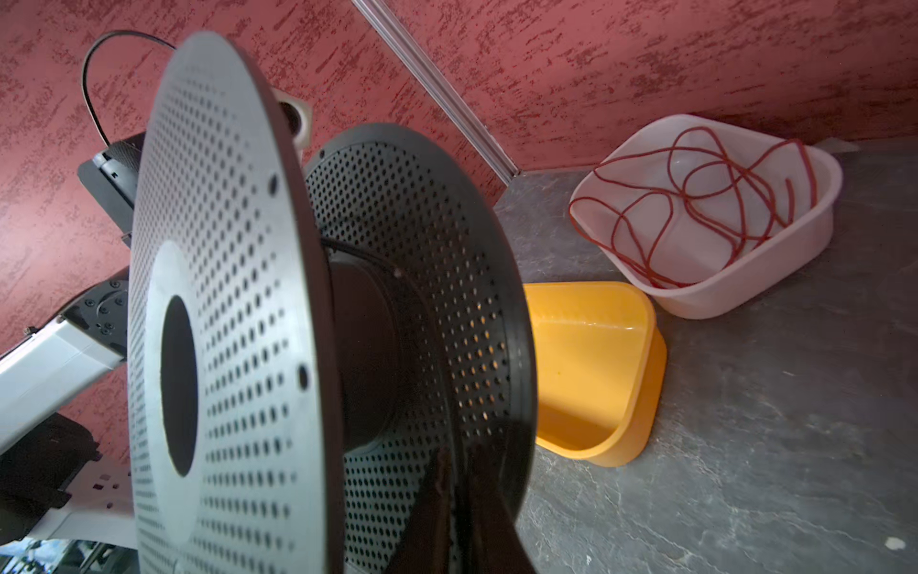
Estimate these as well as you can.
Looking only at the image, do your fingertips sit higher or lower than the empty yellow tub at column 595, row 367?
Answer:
lower
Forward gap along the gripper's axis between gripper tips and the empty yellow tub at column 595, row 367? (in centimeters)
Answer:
21.6 cm
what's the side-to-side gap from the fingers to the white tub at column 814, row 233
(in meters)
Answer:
0.283 m right
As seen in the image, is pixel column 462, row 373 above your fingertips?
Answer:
yes
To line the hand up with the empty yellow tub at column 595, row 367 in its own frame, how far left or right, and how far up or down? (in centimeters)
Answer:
16.1 cm right, 15.6 cm down
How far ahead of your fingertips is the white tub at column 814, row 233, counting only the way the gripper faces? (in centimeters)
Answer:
17.3 cm
